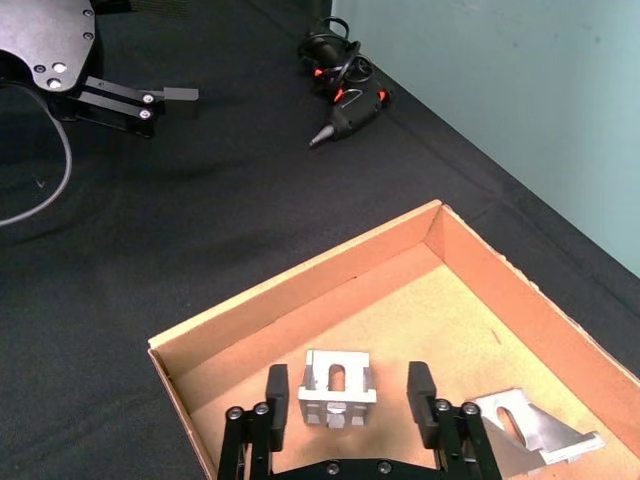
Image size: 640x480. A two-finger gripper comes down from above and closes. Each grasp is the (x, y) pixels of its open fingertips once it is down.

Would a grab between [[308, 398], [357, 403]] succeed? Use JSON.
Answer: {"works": false, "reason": "too_narrow"}

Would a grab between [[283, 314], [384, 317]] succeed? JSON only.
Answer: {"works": false, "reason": "misses"}

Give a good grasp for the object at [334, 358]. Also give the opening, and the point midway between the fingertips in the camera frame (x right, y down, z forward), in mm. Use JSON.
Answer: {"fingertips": [[274, 382], [390, 388]], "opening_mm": 63, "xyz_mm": [8, 79, 213]}

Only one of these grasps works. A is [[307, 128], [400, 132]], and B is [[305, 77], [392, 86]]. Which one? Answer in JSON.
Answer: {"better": "B", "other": "off_balance"}

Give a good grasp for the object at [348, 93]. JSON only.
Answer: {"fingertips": [[305, 79], [391, 84]]}

